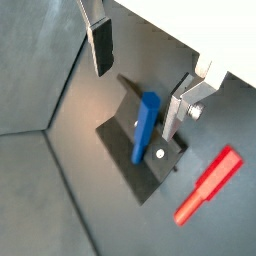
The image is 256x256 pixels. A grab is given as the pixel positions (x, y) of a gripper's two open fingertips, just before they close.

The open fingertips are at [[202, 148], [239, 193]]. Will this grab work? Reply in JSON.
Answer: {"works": true}

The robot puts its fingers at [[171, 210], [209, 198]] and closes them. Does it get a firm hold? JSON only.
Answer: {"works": false, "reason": "finger_hits_object"}

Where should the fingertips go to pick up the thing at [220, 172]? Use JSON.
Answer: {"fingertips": [[191, 170], [219, 206]]}

